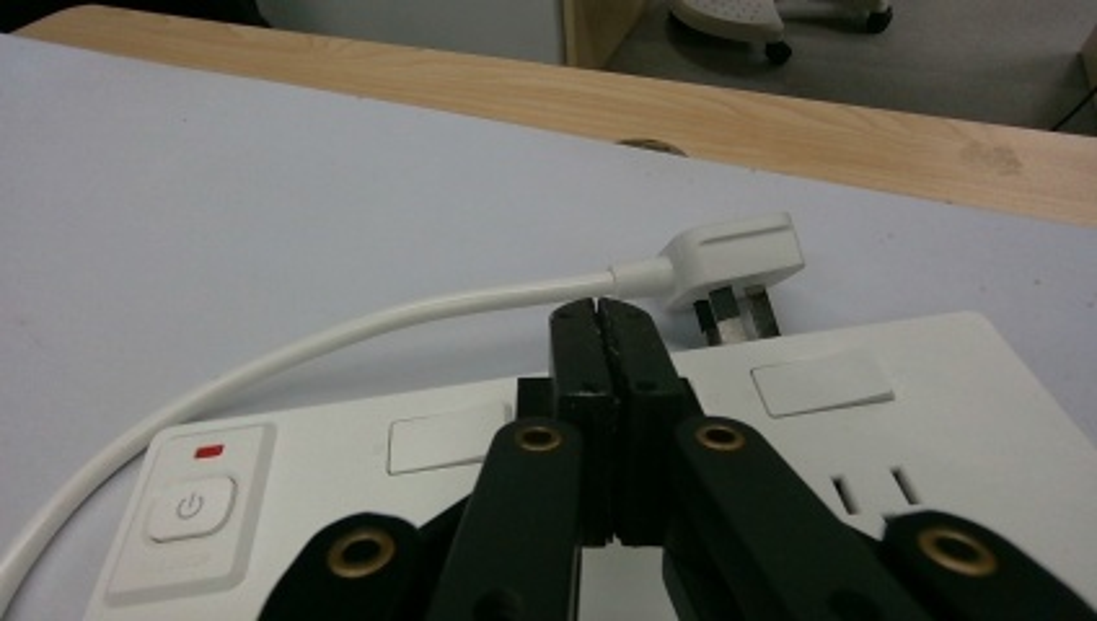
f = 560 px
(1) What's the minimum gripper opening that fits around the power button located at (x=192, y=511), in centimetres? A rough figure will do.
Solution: It measures about 2 centimetres.
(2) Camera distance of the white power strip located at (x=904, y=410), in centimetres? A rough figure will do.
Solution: It's 13 centimetres away.
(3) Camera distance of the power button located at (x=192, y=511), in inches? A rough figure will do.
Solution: The camera is 5 inches from the power button located at (x=192, y=511).
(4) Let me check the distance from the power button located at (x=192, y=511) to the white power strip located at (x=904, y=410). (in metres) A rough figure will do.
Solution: My estimate is 0.16 metres.
